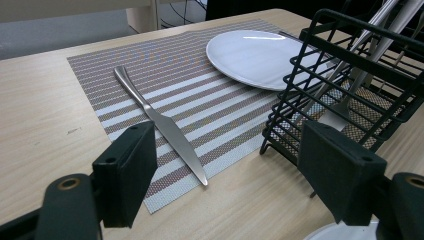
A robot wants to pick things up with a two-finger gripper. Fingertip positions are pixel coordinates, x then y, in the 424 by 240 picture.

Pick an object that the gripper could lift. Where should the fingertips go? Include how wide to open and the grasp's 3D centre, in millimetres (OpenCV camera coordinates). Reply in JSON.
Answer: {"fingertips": [[138, 120], [164, 109]], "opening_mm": 35, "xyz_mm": [-72, -7, 262]}

